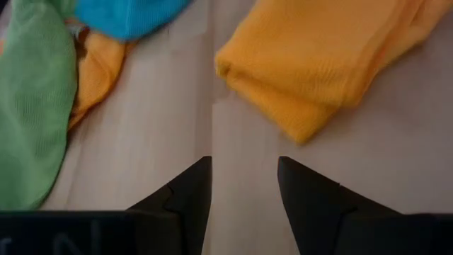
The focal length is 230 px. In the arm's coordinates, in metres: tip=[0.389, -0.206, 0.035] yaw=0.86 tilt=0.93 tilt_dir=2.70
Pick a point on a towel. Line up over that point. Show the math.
Towel: pixel (38, 81)
Where the gripper would land: (264, 188)
Gap right in the image ~ -0.204 m
Gap up in the image ~ 0.111 m
Image right, in the arm's axes = (cos(yaw), sin(yaw)) = (cos(0.86), sin(0.86)) = (0.652, 0.758)
Image up, in the arm's axes = (-sin(yaw), cos(yaw)) = (-0.758, 0.652)
Move = gap right * image right + gap up * image up = -0.204 * (0.652, 0.758) + 0.111 * (-0.758, 0.652) = (-0.217, -0.082) m
New position = tip + move = (0.389, -0.206) + (-0.217, -0.082) = (0.172, -0.288) m
Length of the move = sqrt((-0.217)**2 + (-0.082)**2) = 0.232 m
Already lined up (within 0.02 m)? 0.232 >= 0.02, so no
